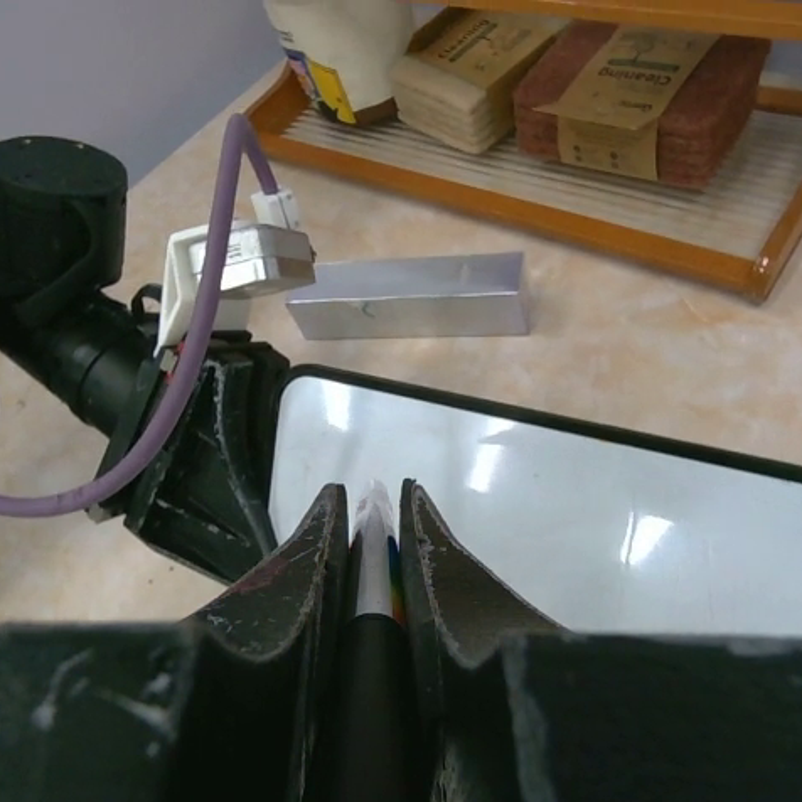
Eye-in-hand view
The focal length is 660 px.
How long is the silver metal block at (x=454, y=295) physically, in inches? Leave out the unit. 6.6
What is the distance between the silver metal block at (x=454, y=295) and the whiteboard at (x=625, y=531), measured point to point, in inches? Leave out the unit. 9.2
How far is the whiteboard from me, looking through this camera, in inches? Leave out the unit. 9.3
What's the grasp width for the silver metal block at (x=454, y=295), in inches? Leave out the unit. 2.1
